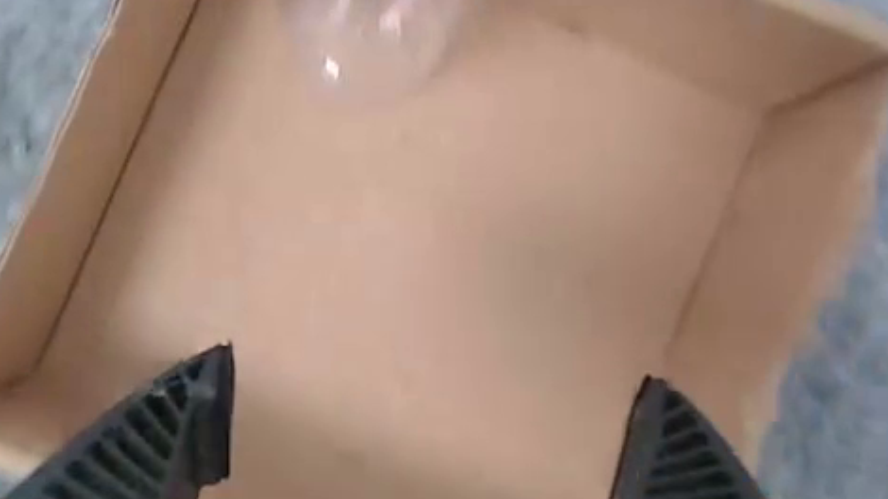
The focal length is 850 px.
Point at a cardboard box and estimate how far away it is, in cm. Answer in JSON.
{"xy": [448, 276], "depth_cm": 22.5}
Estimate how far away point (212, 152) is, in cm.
23.0
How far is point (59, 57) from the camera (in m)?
0.24
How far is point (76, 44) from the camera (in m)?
0.24
